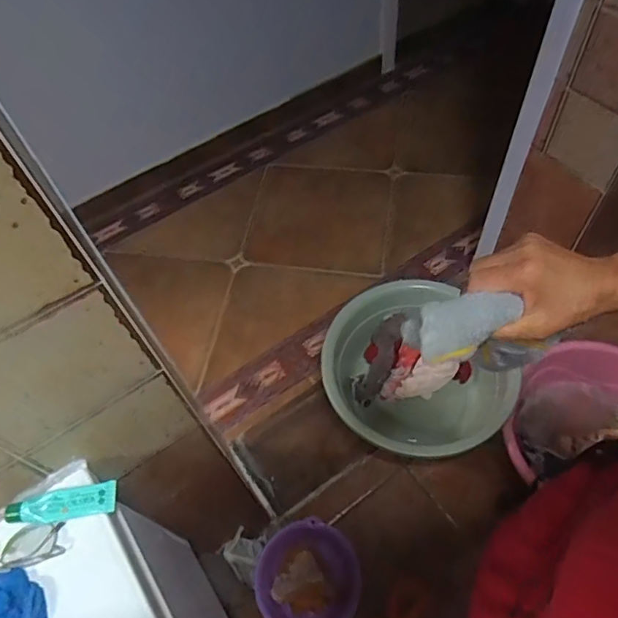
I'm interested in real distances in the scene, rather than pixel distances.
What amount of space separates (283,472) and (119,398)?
86.5 centimetres

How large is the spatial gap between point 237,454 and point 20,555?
829 millimetres

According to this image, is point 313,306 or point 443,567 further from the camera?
point 313,306

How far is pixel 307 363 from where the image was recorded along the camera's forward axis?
4.847 feet

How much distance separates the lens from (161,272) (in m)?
1.626

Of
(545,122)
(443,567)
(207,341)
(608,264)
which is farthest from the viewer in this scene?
(207,341)

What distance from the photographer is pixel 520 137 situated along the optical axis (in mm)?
1490

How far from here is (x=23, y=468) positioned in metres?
0.541

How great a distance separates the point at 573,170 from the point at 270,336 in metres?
0.932

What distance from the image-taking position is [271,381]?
147.1cm

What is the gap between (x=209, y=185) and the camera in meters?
1.973

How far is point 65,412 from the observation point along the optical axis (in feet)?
1.706

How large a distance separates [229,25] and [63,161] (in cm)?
71.1

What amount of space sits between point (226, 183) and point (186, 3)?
1.983 feet

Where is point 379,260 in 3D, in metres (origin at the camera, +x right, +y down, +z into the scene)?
(0.241, -0.166, 1.762)

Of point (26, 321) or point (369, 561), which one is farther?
point (369, 561)

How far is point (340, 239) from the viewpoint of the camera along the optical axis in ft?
5.695

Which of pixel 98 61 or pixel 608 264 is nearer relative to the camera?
pixel 608 264

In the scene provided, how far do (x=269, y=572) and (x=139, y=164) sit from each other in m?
1.412

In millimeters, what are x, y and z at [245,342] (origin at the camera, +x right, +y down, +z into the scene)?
(-196, 104, 1578)

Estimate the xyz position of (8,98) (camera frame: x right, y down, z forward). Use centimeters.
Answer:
(-95.8, -66.9, 164.3)

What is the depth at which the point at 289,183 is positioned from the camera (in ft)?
5.596

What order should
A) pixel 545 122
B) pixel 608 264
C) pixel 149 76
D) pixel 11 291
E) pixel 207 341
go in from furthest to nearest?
pixel 149 76
pixel 207 341
pixel 545 122
pixel 608 264
pixel 11 291
